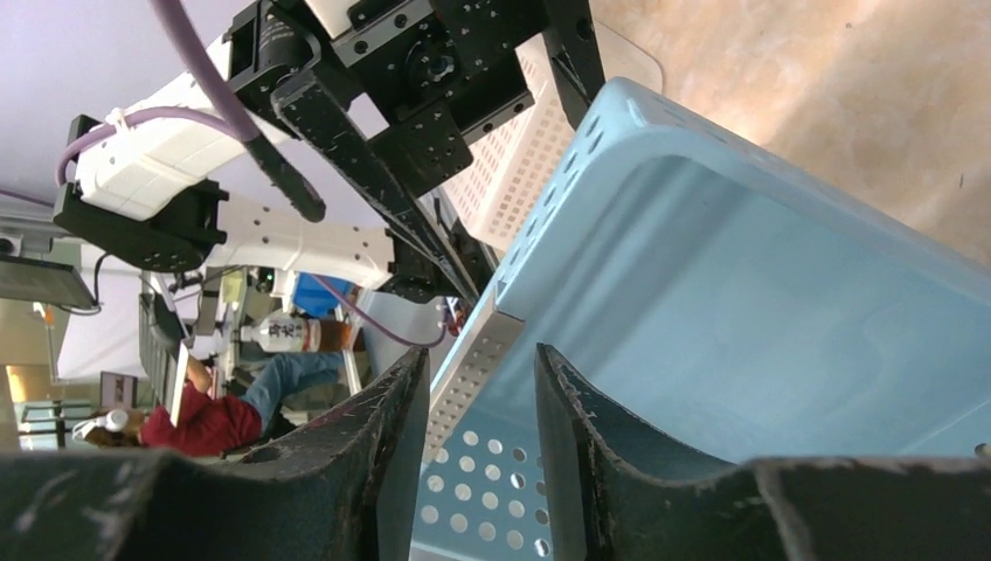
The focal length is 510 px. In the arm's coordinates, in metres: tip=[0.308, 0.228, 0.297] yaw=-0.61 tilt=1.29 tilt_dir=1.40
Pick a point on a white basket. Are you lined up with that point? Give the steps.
White basket: pixel (493, 192)
Spot straight below the gripper: (726, 362)
Error right in the image ≈ -0.272 m
Error up in the image ≈ 0.177 m
Image right, in the arm's axes = (cos(yaw), sin(yaw)) = (cos(-0.61), sin(-0.61)) = (0.820, -0.573)
Image up, in the arm's axes = (-sin(yaw), cos(yaw)) = (0.573, 0.820)
Move = error right × image right + error up × image up = -0.272 × (0.820, -0.573) + 0.177 × (0.573, 0.820) = (-0.122, 0.301) m
Goal = tip + move = (0.308, 0.228) + (-0.122, 0.301) = (0.186, 0.529) m
Length of the move = √((-0.122)² + 0.301²) = 0.325 m
Lined up (within 0.02 m)? 0.325 ≥ 0.02, so no
